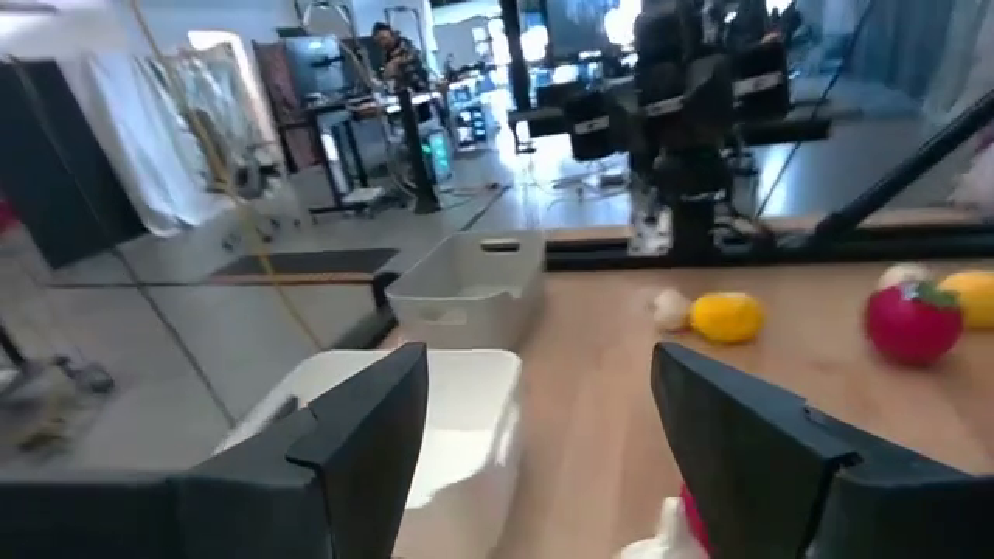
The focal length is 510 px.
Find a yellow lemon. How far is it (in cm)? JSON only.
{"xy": [726, 312], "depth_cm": 47.8}
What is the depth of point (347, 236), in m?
3.928
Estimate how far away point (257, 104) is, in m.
4.245
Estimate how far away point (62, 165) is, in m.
3.862
